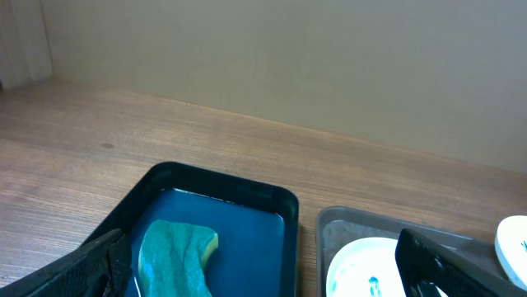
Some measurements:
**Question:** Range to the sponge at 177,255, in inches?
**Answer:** The camera's distance to the sponge at 177,255 comes out to 9.4 in.

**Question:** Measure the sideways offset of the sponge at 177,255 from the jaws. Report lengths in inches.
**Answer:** To be in line with the sponge at 177,255, the fingertips should slide 3.1 in to the left.

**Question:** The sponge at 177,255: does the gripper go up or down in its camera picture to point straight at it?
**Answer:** To aim directly at the sponge at 177,255, the end effector must shift, in its own camera frame, down.

